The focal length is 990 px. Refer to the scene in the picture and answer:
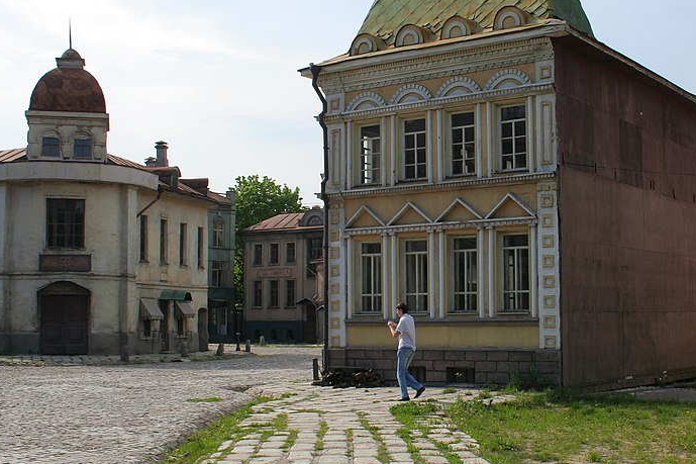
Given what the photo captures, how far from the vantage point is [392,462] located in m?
9.91

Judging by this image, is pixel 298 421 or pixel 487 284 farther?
pixel 487 284

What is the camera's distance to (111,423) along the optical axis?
1428 centimetres

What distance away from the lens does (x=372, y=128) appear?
21.7m

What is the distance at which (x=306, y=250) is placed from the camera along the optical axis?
67358 millimetres

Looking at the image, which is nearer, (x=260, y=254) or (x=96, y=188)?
(x=96, y=188)

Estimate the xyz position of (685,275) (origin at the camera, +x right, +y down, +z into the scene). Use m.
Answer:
(8.21, 1.05, 23.44)

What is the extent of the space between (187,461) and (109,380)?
15.1m

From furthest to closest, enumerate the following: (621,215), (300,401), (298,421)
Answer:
(621,215)
(300,401)
(298,421)

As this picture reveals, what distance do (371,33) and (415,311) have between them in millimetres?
6286

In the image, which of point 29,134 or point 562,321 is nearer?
point 562,321

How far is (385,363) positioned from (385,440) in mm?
8995

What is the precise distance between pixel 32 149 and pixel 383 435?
3026cm

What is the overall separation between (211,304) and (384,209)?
49245 mm

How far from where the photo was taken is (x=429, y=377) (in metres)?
20.0

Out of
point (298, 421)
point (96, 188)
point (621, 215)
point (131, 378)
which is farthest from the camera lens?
point (96, 188)

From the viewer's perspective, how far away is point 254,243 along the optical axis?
69576 mm

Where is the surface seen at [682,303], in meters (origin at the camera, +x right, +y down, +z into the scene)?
(8.03, 1.72, 23.11)

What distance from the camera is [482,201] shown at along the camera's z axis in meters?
19.5

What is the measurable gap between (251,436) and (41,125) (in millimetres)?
29653

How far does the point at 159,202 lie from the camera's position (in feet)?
137

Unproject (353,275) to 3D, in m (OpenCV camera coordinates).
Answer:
(0.12, 0.94, 21.37)

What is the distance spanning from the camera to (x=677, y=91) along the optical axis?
22770mm
